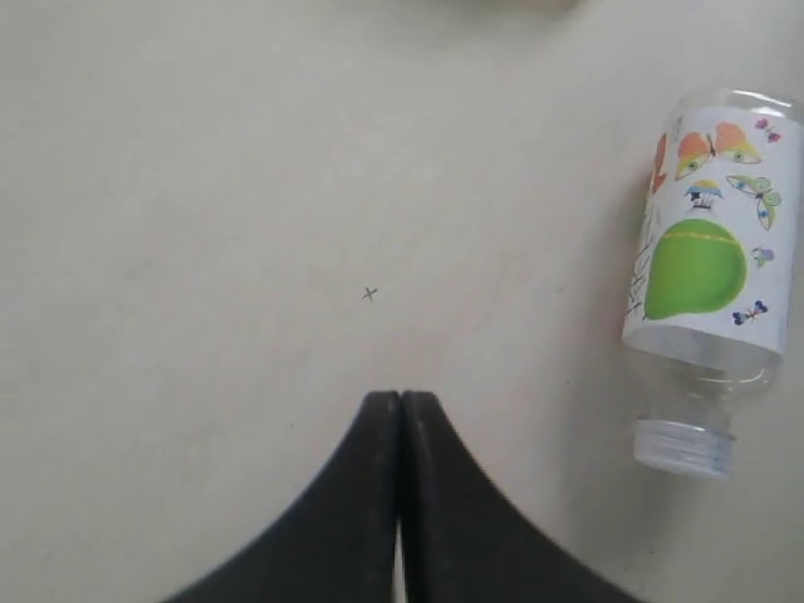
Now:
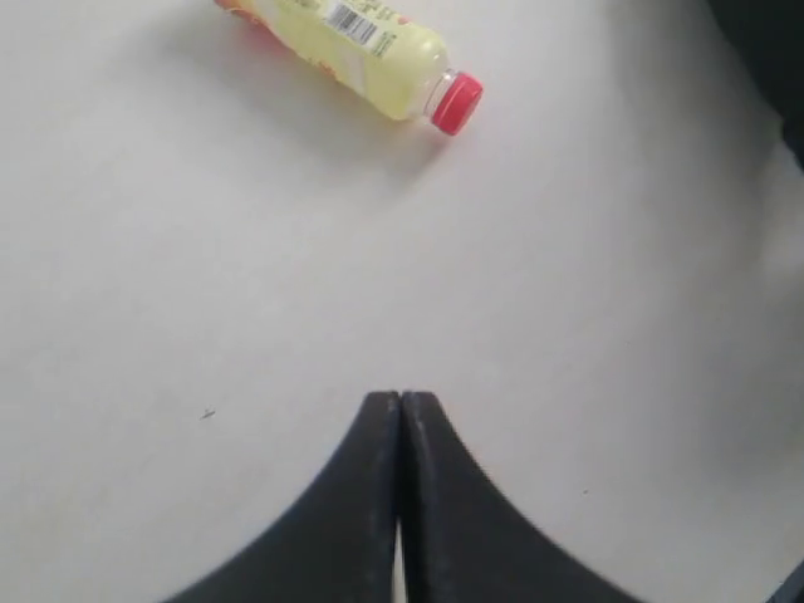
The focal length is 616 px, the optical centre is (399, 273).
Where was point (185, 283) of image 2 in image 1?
[326, 158]
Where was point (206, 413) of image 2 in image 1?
[370, 291]
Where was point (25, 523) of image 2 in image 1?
[184, 429]
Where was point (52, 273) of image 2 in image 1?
[183, 166]
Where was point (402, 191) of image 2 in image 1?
[553, 31]
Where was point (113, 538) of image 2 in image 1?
[285, 436]
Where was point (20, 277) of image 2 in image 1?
[151, 173]
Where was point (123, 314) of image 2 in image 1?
[264, 198]
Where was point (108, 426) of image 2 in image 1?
[264, 315]
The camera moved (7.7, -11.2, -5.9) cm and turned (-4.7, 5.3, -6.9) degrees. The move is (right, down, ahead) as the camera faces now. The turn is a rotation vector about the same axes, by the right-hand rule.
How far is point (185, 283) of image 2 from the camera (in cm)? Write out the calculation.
Match in image 1: (326, 158)
Lens distortion: small
Corrected for the turn = (326, 158) rotated by (4.7, -5.3, 6.9) degrees = (284, 91)
Disparity in y = 91 - 283 = -192 px
Pixels from centre = 91 - 273 = -182 px
Depth = (focal length × move down - pixels from centre × move ahead) / disparity = (616 × (-11.2) - (-182) × (-5.9)) / (-192) = (-6899.2 - 1073.8) / (-192) = -7973 / (-192) = 41.5 cm
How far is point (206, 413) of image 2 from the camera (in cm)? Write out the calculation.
Match in image 1: (370, 291)
Lens distortion: small
Corrected for the turn = (370, 291) rotated by (4.7, -5.3, 6.9) degrees = (314, 233)
Disparity in y = 233 - 413 = -180 px
Pixels from centre = 233 - 273 = -40 px
Depth = (focal length × move down - pixels from centre × move ahead) / disparity = (616 × (-11.2) - (-40) × (-5.9)) / (-180) = (-6899.2 - 236) / (-180) = -7135.2 / (-180) = 39.6 cm
